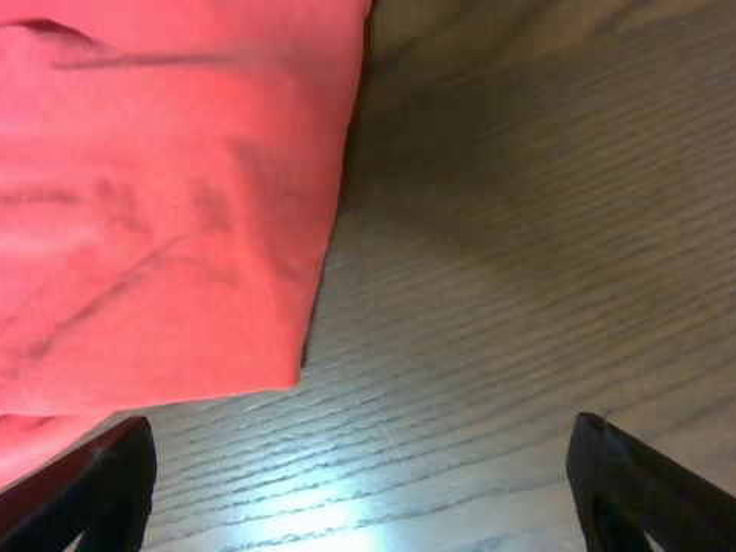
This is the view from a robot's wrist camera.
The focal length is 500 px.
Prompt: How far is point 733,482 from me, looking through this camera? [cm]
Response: 19.6 centimeters

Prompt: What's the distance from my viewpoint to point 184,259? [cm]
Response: 19.6 centimeters

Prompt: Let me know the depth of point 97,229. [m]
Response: 0.199 meters

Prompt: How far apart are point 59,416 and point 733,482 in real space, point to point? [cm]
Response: 27.1 centimeters

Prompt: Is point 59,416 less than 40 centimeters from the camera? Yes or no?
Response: yes

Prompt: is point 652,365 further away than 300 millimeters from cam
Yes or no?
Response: no

